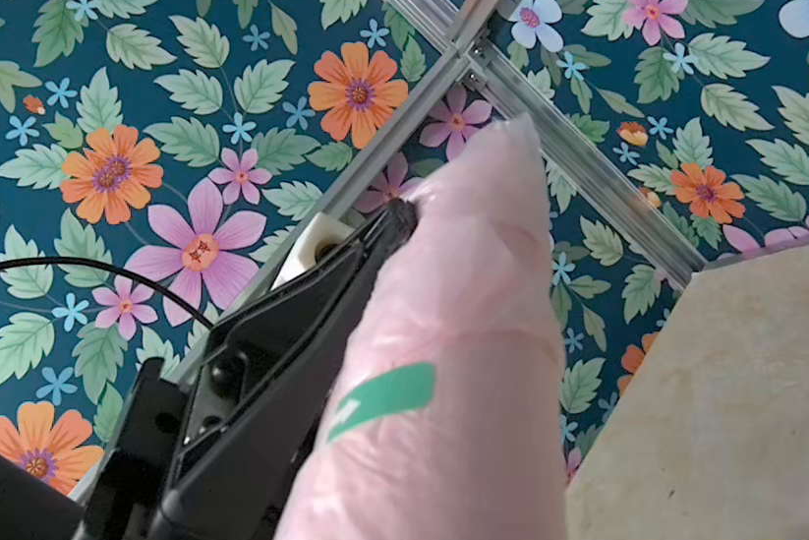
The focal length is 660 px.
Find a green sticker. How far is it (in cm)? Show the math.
Location: (399, 390)
Opposite edges: (331, 417), (434, 378)
Apparent size = sqrt((434 - 331)^2 + (417 - 378)^2) = 110 px
Actual size ≈ 1.7 cm
Depth = focal length * actual size / apparent size = 660 * 1.7 / 110 = 10.2 cm
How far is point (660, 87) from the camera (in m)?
0.662
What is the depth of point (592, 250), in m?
0.833
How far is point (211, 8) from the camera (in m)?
0.724
